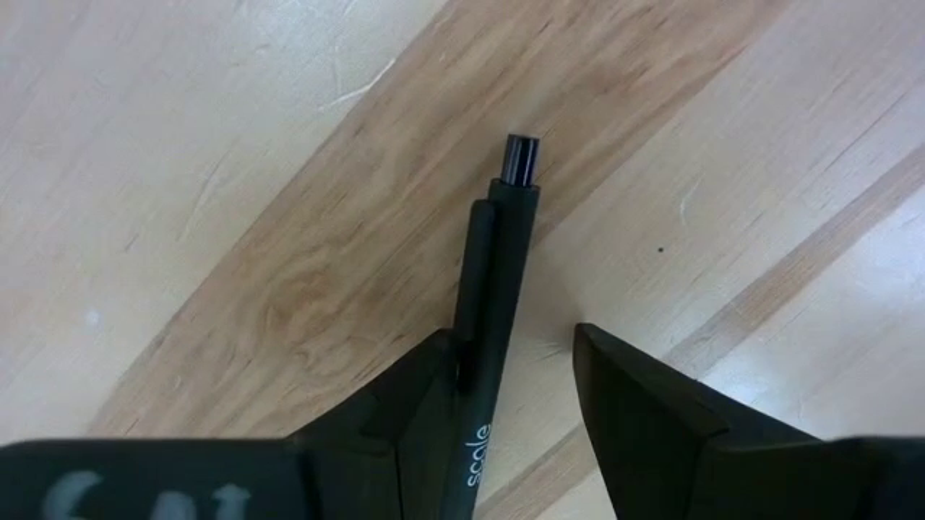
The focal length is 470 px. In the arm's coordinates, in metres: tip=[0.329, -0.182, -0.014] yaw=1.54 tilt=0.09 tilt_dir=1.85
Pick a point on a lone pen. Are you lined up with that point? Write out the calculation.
Lone pen: at (492, 304)
Going straight down, the gripper lands at: (510, 346)
Offset right in the picture ≈ -0.006 m
Offset up in the picture ≈ 0.015 m
Picture right, in the arm's axes = (cos(yaw), sin(yaw)) = (cos(1.54), sin(1.54)) = (0.031, 1.000)
Picture up, in the arm's axes = (-sin(yaw), cos(yaw)) = (-1.000, 0.031)
Move = offset right × picture right + offset up × picture up = -0.006 × (0.031, 1.000) + 0.015 × (-1.000, 0.031) = (-0.015, -0.006) m
Goal = tip + move = (0.329, -0.182) + (-0.015, -0.006) = (0.314, -0.188) m
Distance to move = √((-0.015)² + (-0.006)²) = 0.016 m
Lined up (within 0.02 m)? 0.016 < 0.02, so yes
